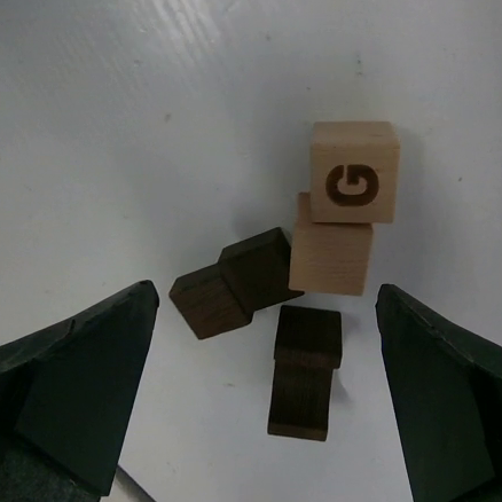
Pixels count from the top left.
Shifting the dark brown block near (201, 295) which way, right or left in the camera view, would widen the horizontal gap between it and the long light tan block near (331, 252)? left
Hauling the dark brown block near (201, 295) over to the long light tan block near (331, 252), which side of the dark brown block near (201, 295) is the leading side, right or left? right
